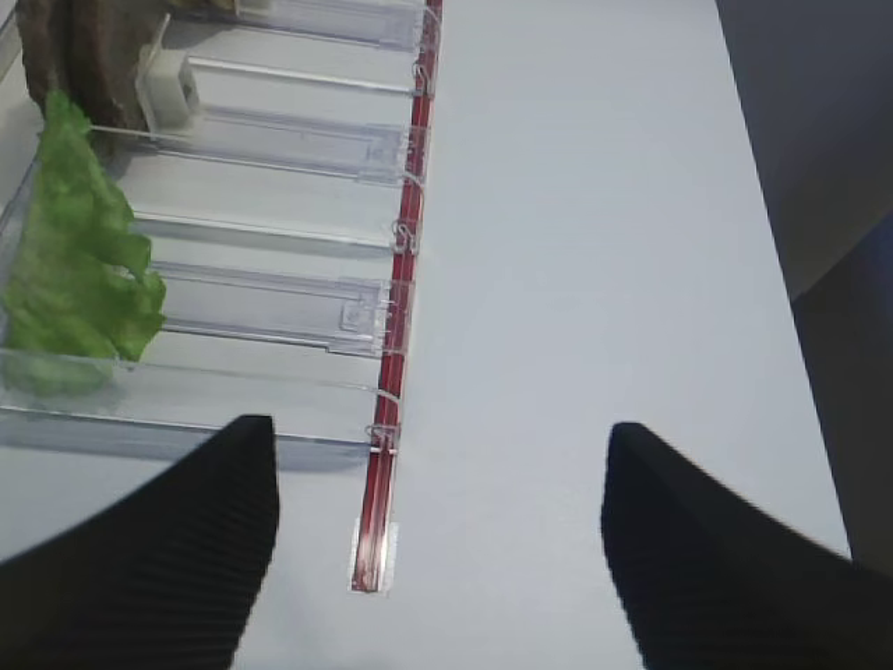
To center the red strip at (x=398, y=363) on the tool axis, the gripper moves 22 millimetres to the left and 68 millimetres down.
